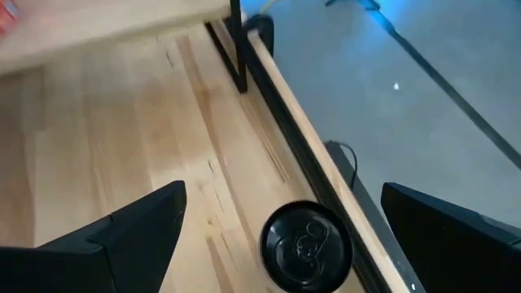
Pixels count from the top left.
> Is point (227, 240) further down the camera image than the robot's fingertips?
yes
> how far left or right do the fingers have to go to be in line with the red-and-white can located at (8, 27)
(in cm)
24.8 left
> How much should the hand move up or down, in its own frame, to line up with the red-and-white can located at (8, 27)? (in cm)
7.4 up
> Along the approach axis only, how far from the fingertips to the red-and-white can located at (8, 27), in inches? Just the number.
6.7
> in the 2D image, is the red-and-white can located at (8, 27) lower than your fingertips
no
